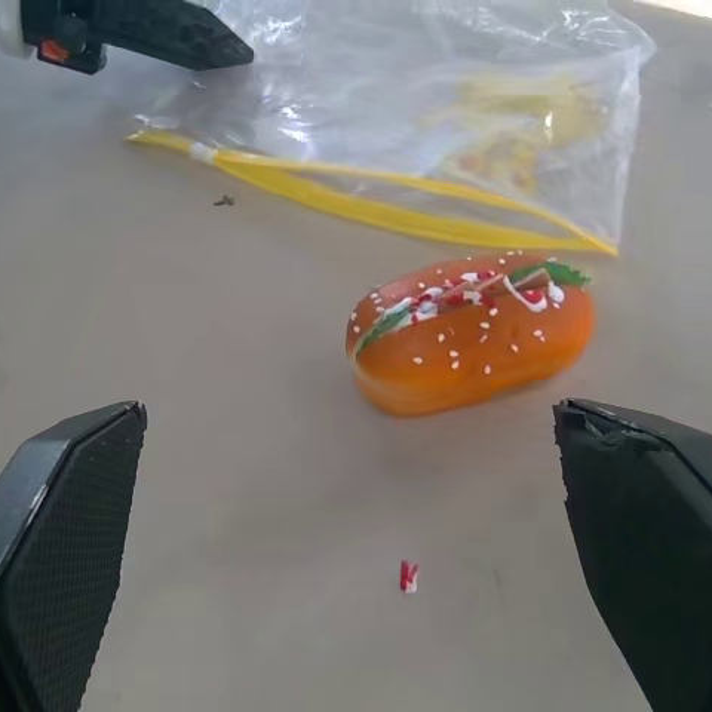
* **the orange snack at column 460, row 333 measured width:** 5 centimeters
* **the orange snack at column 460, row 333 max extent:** 8 centimeters
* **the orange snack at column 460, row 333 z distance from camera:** 17 centimeters
